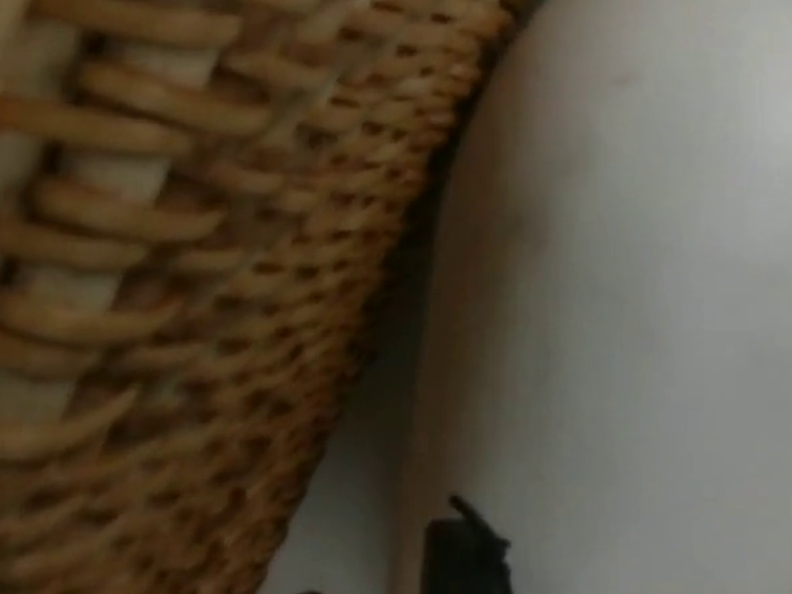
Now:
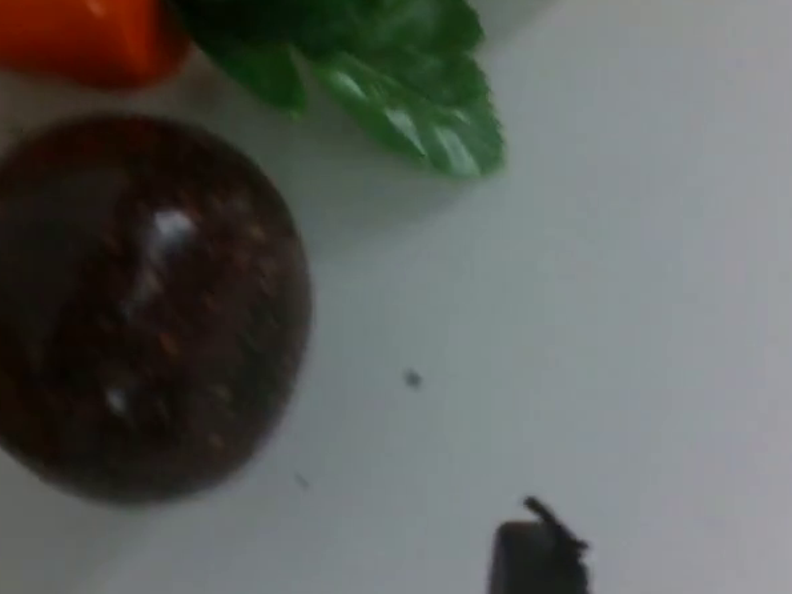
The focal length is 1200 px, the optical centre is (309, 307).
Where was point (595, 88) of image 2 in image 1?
out of view
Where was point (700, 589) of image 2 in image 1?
out of view
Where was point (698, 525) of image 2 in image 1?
out of view
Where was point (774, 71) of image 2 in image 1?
out of view
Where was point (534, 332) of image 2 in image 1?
out of view
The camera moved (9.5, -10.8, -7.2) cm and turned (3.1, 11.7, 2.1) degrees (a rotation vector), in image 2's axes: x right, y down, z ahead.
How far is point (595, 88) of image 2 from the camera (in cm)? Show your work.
In image 1: out of view, so can't triangulate
Estimated depth ~ 23.3 cm
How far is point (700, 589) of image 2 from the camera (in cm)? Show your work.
In image 1: out of view, so can't triangulate
Estimated depth ~ 23.3 cm
